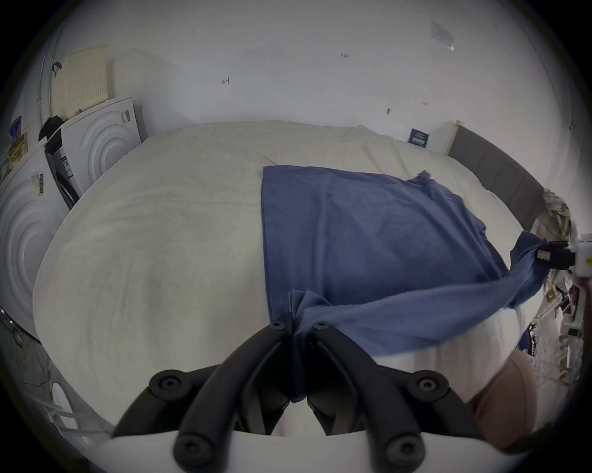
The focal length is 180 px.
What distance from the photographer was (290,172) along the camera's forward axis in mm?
369

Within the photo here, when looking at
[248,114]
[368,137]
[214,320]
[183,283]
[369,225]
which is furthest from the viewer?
[248,114]

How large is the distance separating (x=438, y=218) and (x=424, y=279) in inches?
7.58

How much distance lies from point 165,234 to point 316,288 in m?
0.248

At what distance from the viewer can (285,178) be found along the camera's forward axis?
35.5 cm

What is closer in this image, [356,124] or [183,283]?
[183,283]

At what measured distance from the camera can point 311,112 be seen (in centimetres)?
85.0

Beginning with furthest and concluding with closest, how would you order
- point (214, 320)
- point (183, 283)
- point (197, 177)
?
point (197, 177)
point (183, 283)
point (214, 320)

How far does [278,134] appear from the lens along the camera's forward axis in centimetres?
59.1

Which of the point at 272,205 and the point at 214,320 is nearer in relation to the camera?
the point at 214,320

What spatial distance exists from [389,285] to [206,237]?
0.271 metres

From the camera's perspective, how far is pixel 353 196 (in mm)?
335

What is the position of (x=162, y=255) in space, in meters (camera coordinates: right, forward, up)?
(-0.198, 0.211, -0.028)

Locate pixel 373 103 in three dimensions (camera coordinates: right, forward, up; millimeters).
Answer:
(464, 789, 807)

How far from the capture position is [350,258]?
23.8 cm

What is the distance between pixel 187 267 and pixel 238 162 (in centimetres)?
29.8

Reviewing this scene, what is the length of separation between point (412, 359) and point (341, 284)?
0.452 ft

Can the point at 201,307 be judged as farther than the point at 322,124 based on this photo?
No

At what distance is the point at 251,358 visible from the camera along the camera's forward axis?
60 millimetres

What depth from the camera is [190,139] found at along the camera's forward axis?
538mm

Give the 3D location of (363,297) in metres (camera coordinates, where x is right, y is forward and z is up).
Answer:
(0.084, 0.202, -0.076)

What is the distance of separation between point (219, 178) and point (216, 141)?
0.286m

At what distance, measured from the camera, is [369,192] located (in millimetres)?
352
